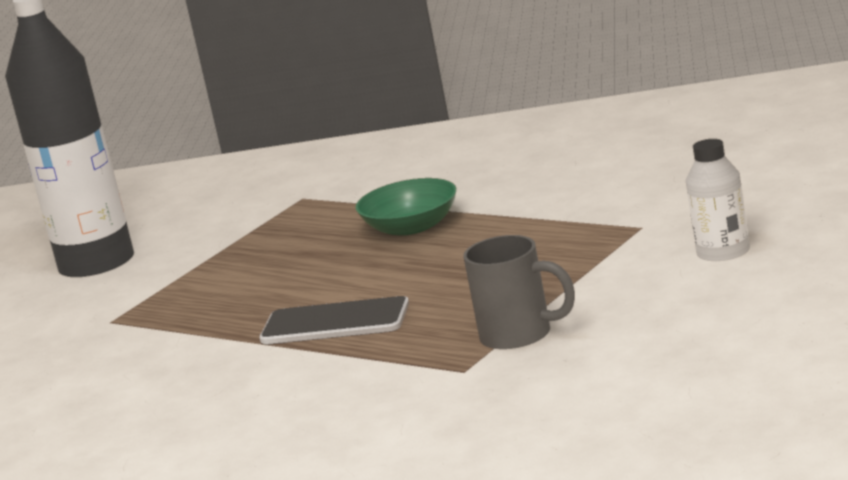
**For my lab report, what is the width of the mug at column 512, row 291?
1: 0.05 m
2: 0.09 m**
2

